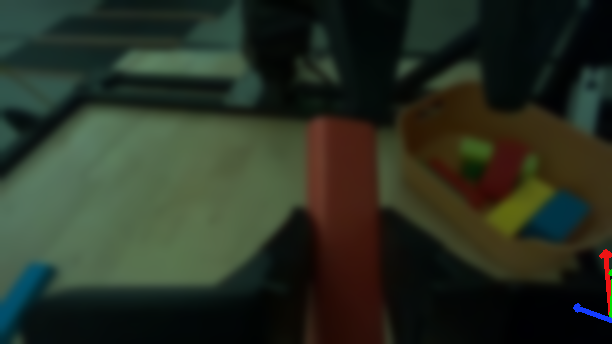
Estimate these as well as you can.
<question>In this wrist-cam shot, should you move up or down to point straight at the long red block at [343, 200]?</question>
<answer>Up</answer>
